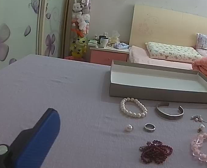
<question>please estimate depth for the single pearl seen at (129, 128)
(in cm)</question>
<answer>33 centimeters</answer>
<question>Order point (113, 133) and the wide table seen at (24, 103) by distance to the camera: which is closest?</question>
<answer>point (113, 133)</answer>
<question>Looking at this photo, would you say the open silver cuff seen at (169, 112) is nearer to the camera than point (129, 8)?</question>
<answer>yep</answer>
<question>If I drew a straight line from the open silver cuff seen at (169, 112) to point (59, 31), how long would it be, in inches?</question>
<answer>81 inches</answer>
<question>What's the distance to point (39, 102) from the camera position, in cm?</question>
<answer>39 centimeters</answer>
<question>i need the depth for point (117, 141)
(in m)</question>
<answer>0.31 meters</answer>
